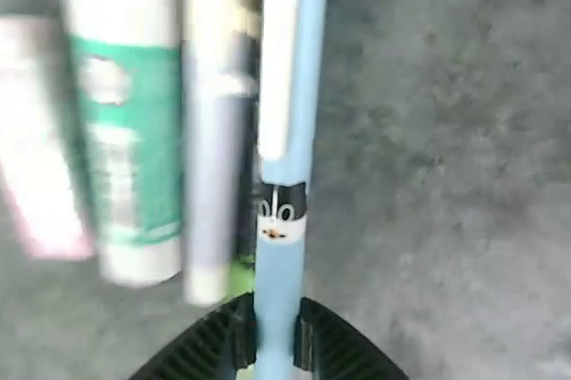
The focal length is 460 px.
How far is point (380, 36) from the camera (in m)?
0.111
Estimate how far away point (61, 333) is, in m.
0.164
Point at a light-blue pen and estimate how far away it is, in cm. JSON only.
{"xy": [278, 239], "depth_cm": 11.5}
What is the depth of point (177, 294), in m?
0.152
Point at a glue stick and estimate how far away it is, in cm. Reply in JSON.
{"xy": [127, 135], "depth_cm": 11.2}
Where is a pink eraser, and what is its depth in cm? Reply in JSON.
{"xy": [24, 135], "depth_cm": 11.4}
